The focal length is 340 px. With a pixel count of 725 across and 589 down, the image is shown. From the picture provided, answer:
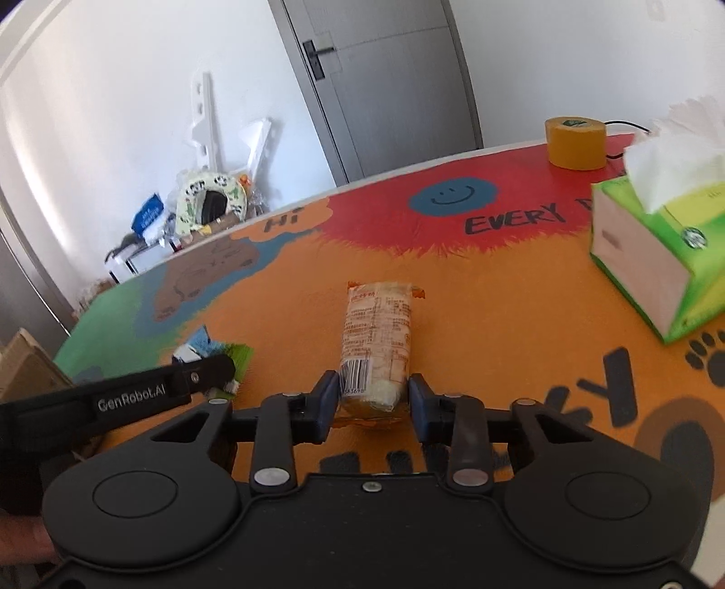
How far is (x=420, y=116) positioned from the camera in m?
1.602

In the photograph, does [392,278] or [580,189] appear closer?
[392,278]

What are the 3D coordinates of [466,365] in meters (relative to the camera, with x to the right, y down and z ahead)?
(0.051, 0.036, 0.177)

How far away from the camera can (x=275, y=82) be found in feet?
4.644

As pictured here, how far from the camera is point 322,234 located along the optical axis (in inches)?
13.82

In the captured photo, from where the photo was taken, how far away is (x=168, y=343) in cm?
28.4

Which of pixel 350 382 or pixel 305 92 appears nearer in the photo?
pixel 350 382

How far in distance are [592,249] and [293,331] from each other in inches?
8.75

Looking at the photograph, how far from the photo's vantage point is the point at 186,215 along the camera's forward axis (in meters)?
1.459

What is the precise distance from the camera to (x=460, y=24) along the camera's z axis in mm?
1222

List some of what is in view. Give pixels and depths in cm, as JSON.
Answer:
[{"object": "yellow tape roll", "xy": [576, 143], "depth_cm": 29.8}, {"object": "green tissue box", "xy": [657, 254], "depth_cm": 12.6}]

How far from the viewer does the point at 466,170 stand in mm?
379

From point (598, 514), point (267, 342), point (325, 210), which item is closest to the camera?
point (598, 514)

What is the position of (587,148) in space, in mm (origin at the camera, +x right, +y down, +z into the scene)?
(241, -168, 295)

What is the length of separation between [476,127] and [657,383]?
186.9cm

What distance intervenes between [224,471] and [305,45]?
5.994ft

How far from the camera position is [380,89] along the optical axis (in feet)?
4.906

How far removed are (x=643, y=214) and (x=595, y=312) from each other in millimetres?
67
